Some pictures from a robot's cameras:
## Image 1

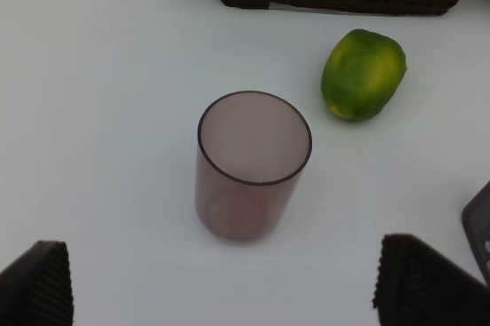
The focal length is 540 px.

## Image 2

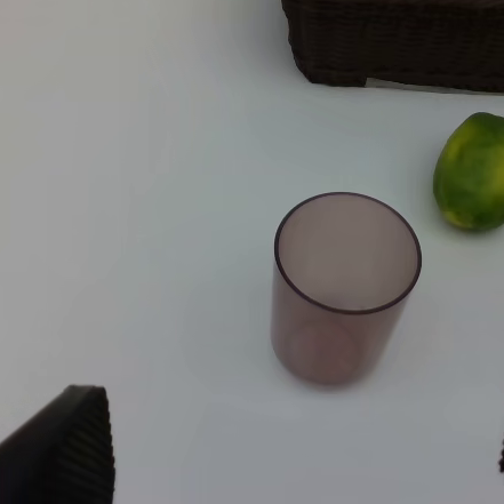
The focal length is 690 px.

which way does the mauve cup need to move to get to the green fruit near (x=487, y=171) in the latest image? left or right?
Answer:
right
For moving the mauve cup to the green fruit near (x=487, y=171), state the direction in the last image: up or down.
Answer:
up
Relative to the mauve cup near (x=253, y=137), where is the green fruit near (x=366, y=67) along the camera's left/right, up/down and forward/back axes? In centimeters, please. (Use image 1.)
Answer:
right 9.4, up 5.4, forward 5.9
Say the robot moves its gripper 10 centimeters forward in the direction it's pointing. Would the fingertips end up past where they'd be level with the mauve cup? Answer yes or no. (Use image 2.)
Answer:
No.
